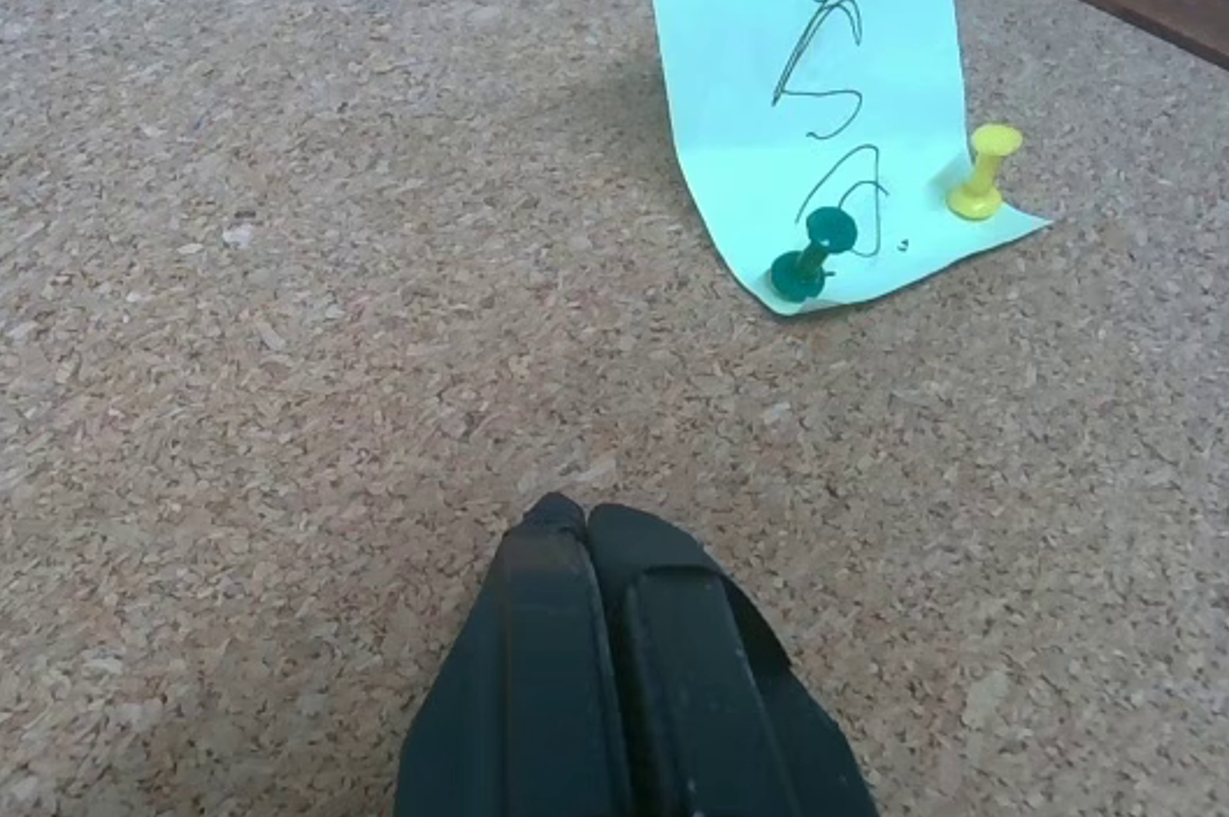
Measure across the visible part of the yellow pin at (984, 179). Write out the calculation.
Real size ≈ 1.5 cm
Opposite edges: (968, 220), (1006, 123)
Size in the image = √((1006 - 968)² + (220 - 123)²) = 104 px
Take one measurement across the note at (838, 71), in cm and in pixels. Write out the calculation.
Real size ≈ 4.8 cm
Opposite edges: (670, 125), (958, 34)
Size in the image = √((958 - 670)² + (125 - 34)²) = 302 px
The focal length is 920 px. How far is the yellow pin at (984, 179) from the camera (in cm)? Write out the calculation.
Depth = focal length × real size / size in the image = 920 × 1.5 / 104 = 13.3 cm
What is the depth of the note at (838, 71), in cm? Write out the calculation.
Depth = focal length × real size / size in the image = 920 × 4.8 / 302 = 14.6 cm
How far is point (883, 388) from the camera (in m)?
0.120
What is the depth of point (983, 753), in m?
0.095
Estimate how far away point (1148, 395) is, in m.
0.122
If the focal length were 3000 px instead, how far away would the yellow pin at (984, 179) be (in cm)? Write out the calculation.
Depth = focal length × real size / size in the image = 3000 × 1.5 / 104 = 43.3 cm
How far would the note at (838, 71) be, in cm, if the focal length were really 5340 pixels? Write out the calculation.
Depth = focal length × real size / size in the image = 5340 × 4.8 / 302 = 84.9 cm
